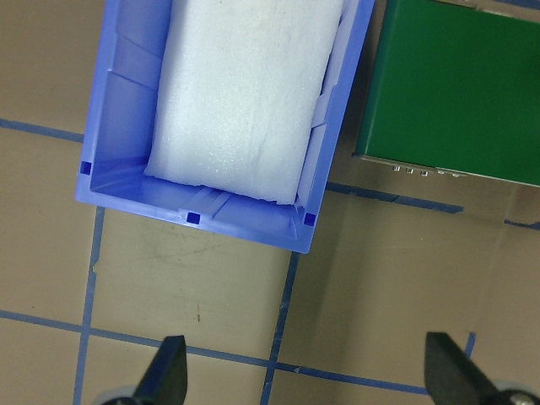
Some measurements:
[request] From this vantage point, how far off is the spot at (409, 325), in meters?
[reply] It's roughly 0.488 m from the lens.
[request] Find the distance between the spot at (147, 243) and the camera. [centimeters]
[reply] Roughly 47.3 cm from the viewpoint.
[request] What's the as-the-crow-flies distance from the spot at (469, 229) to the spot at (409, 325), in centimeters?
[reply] About 13.9 cm, straight-line.
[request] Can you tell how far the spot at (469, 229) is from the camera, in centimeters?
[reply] Close to 46.6 cm.
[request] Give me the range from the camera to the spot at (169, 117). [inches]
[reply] Roughly 16.3 in from the viewpoint.
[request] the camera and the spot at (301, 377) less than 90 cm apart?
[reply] Yes.
